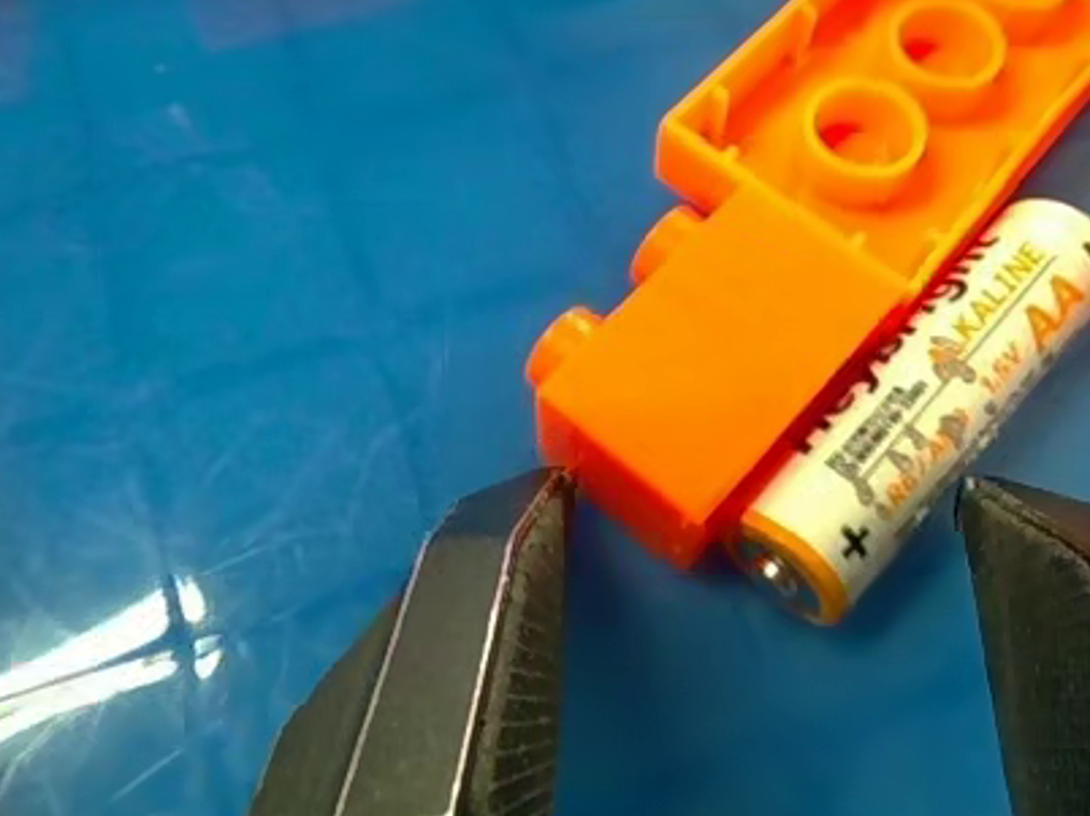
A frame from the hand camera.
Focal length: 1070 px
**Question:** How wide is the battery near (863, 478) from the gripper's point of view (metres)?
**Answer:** approximately 0.014 metres

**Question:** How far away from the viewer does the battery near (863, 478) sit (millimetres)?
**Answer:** approximately 97 millimetres

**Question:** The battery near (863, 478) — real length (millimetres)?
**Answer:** approximately 51 millimetres

